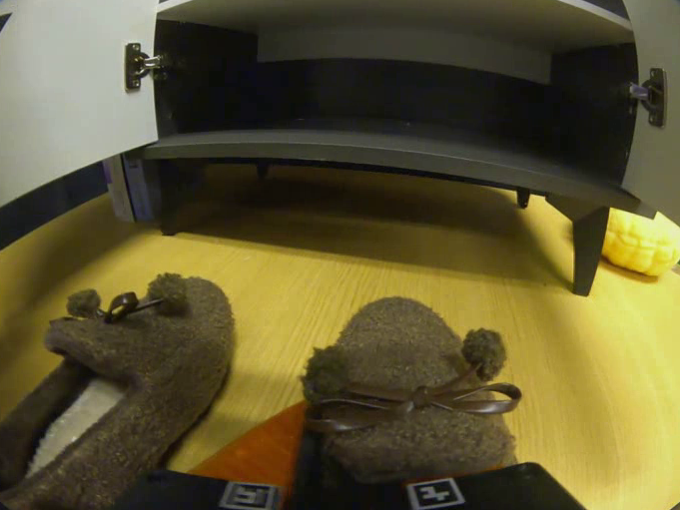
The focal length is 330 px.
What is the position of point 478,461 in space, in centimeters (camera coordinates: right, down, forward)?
(4.4, 7.4, 7.3)

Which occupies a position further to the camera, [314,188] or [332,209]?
[314,188]

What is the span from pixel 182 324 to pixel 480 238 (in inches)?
13.42

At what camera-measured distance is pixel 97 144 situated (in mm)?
200

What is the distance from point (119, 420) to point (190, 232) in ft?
1.015

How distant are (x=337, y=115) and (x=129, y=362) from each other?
18.62 inches

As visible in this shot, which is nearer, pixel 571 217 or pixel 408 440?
pixel 408 440

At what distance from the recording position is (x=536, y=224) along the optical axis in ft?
1.358

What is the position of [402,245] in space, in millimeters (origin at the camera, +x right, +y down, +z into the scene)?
(69, -13, 343)

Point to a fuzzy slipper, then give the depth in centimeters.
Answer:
(411, 389), 10.7 centimeters

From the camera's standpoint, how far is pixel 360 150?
0.227 metres

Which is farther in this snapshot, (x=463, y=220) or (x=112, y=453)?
(x=463, y=220)

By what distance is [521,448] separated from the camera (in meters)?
0.125

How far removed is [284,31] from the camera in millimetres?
406

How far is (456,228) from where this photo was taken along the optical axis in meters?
0.385

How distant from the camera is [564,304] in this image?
9.52 inches

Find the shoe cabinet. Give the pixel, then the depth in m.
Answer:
[395, 145], 0.235 m

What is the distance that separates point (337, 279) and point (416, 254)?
0.098 meters

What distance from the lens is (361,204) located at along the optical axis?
1.471ft
